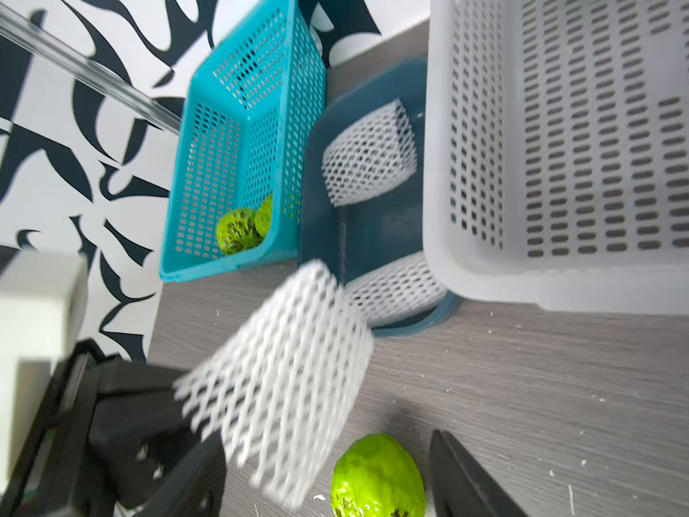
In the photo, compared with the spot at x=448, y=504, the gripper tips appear higher.
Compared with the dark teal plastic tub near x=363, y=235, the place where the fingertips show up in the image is lower.
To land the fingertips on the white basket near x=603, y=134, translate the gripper 20.3 centimetres to the right, 7.3 centimetres up and 18.8 centimetres forward.
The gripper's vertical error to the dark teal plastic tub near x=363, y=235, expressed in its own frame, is 3.4 centimetres down.
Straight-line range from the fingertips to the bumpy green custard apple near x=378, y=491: 16.5 centimetres.
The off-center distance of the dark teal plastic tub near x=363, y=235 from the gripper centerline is 3.2 centimetres to the right.
